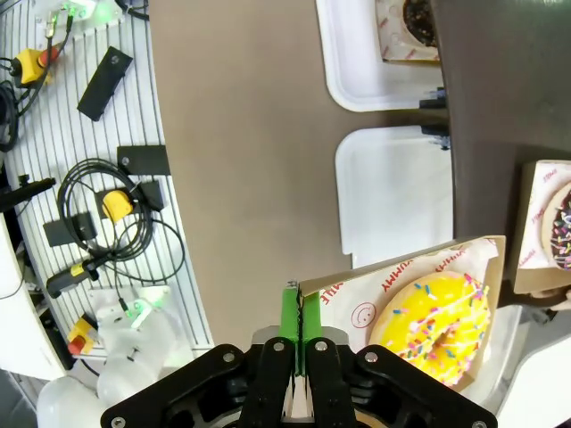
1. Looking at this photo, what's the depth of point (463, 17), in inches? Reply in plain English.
From where the picture was taken, point (463, 17) is about 9.0 in away.
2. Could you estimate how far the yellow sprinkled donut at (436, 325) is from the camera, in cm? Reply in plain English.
The z-distance from the camera to the yellow sprinkled donut at (436, 325) is 16.4 cm.
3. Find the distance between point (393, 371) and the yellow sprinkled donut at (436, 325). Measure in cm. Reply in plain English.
The real-world distance between point (393, 371) and the yellow sprinkled donut at (436, 325) is approximately 8.8 cm.
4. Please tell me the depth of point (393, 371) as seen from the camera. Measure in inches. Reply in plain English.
From where the picture was taken, point (393, 371) is about 3.6 in away.
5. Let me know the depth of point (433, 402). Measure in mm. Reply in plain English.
The camera sees point (433, 402) at a depth of 77 mm.
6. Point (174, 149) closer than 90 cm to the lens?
yes
